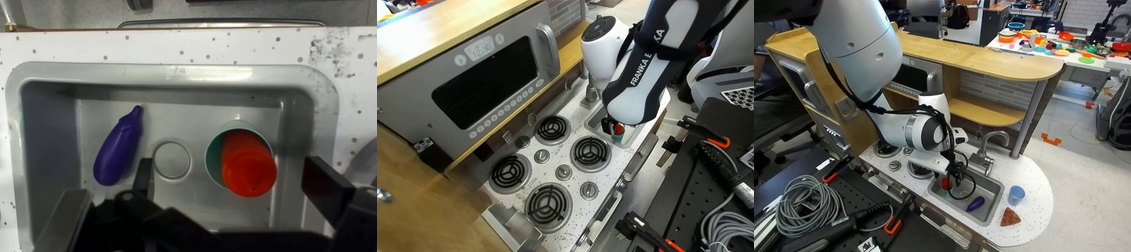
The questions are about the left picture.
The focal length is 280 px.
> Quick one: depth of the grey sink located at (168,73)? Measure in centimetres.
About 19.5 centimetres
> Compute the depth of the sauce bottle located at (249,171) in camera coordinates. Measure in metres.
About 0.154 metres
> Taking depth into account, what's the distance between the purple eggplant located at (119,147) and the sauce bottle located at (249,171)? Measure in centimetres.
About 16.0 centimetres
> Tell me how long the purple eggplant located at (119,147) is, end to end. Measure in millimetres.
About 88 millimetres
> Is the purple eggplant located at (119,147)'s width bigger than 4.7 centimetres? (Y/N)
N
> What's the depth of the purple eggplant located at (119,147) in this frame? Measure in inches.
About 10.9 inches
